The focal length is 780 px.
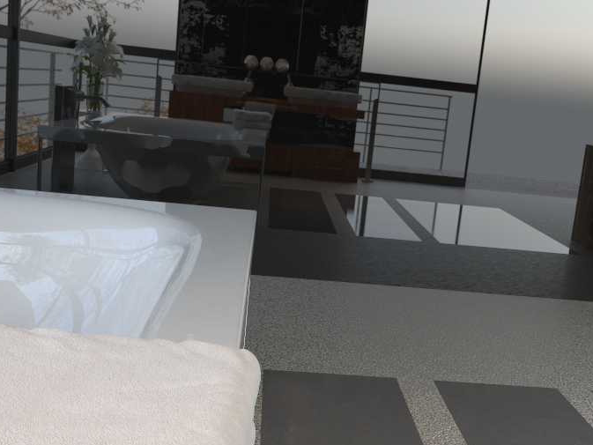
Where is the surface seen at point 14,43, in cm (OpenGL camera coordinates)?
(-121, 77, -348)

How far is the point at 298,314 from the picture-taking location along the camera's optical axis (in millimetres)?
3135

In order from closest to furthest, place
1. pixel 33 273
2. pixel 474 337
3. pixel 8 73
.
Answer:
pixel 33 273, pixel 474 337, pixel 8 73

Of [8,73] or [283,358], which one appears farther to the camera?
[8,73]

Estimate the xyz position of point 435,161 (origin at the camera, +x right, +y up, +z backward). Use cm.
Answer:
(65, 28, -362)

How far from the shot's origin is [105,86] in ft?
11.6

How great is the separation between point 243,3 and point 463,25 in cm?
99

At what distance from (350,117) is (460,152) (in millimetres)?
545

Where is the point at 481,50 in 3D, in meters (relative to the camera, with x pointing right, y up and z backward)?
(0.85, 0.79, -3.54)

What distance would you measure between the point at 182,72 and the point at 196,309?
232 cm

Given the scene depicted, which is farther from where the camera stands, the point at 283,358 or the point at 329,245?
the point at 329,245

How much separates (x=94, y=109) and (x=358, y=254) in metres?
1.36

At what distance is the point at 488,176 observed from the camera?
12.0 ft

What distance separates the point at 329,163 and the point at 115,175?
38.1 inches

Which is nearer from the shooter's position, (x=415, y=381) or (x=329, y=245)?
(x=415, y=381)

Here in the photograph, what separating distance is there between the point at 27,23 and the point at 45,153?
562mm

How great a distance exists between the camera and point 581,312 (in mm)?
3549

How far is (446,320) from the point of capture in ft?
10.6

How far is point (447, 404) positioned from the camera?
234 cm

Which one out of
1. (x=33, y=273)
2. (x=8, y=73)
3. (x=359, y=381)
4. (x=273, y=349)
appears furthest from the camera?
(x=8, y=73)

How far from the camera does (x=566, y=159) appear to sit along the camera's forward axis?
3.64m

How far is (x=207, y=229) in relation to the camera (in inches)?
81.9

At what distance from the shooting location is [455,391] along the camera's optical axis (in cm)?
245
